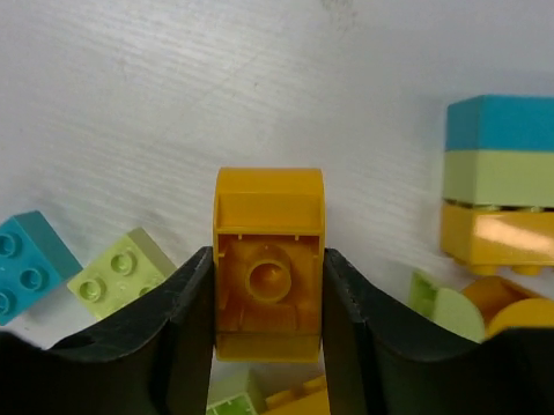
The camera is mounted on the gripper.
1. Estimate the distance from the camera to the yellow-green brick located at (119, 272). (in m) Leave out the unit.
0.168
2. What distance is the cyan brick located at (15, 264) from the camera at (m)? Leave out the unit.
0.169
3. Find the distance between the orange brick located at (270, 249) and the camera. (in m) Leave out the unit.
0.138
4. From the camera, how far is the spot at (267, 368) (m)? Leave out the unit.
0.195
5. is the spot at (5, 282) more distant from the lens than the spot at (457, 348)
Yes.
6. I'd like to know which is nearer the camera: the spot at (374, 99) or the spot at (288, 247).
spot at (288, 247)
7. The orange brick located at (270, 249) and the cyan brick located at (15, 264): distance (m)? Leave out the unit.
0.102
